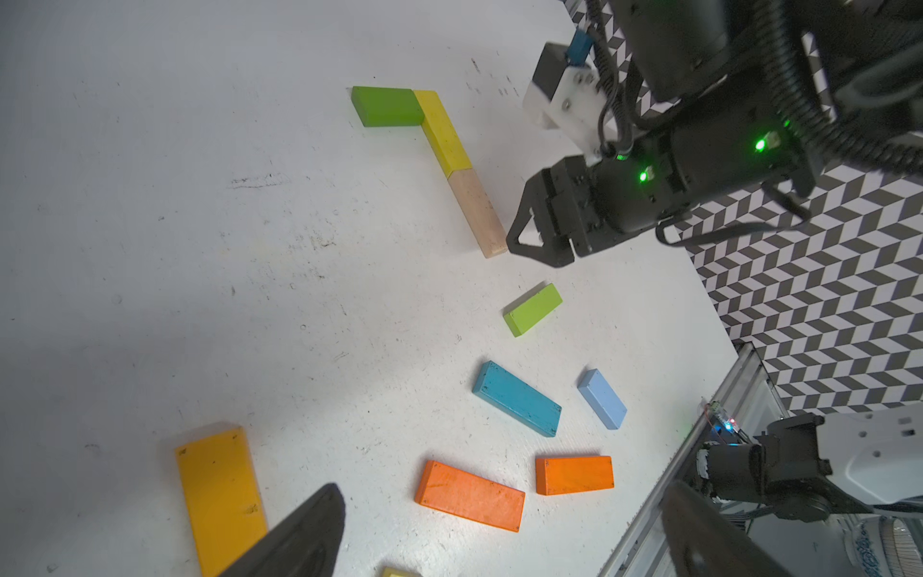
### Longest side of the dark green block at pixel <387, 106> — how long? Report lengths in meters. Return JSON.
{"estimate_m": 0.066}

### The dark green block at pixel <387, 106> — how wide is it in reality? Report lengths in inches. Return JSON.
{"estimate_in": 1.4}

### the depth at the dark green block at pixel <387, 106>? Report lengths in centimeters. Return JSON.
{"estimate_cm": 31.3}

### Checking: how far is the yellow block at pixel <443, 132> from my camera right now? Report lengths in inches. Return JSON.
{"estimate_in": 13.5}

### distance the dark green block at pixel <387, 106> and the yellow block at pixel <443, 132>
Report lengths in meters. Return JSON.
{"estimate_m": 0.059}

